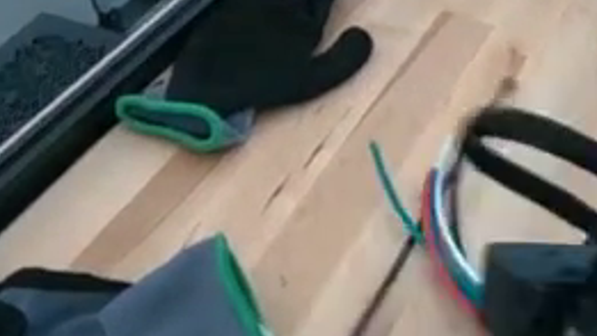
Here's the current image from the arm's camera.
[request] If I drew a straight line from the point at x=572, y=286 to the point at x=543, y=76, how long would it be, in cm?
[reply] Straight line: 32.4cm.
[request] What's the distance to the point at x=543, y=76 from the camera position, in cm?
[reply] 53.1cm.
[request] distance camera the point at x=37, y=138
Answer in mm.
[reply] Roughly 478mm from the viewpoint.
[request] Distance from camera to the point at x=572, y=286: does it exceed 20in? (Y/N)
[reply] N
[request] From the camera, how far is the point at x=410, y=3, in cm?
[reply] It's about 59.6cm away.
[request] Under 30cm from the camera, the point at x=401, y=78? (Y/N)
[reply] N
